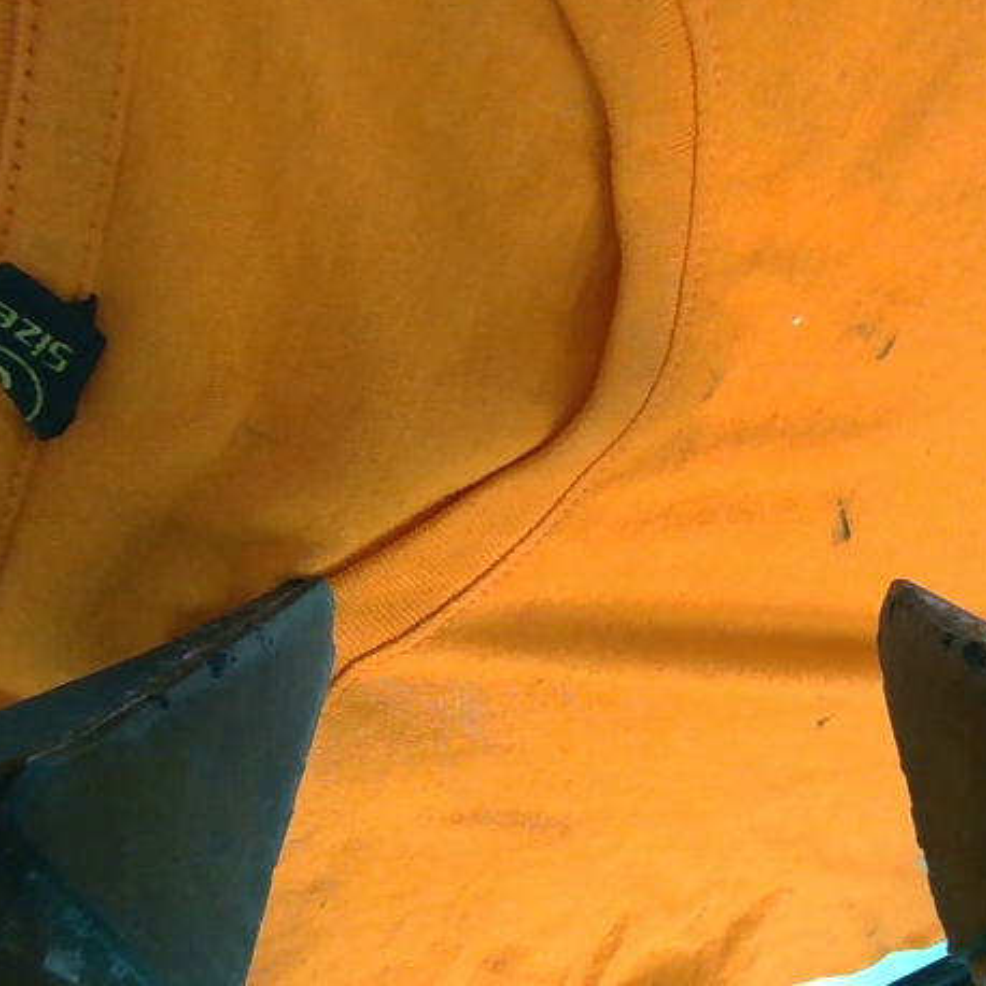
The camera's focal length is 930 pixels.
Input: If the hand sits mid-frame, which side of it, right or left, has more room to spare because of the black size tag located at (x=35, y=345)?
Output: Right
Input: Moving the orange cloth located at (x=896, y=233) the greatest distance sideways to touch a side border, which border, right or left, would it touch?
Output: Left
